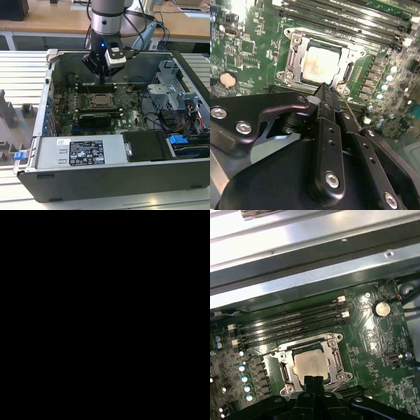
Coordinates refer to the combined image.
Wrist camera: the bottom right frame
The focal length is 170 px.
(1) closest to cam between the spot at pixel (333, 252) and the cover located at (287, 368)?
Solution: The spot at pixel (333, 252)
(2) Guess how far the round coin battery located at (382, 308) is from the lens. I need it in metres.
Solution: Roughly 0.241 metres
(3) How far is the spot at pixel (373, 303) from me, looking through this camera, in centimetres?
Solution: Roughly 24.6 centimetres
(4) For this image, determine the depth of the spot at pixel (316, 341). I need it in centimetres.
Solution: Roughly 23.7 centimetres
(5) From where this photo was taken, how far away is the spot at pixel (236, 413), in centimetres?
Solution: Roughly 9.1 centimetres
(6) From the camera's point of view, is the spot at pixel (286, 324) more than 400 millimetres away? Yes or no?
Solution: No
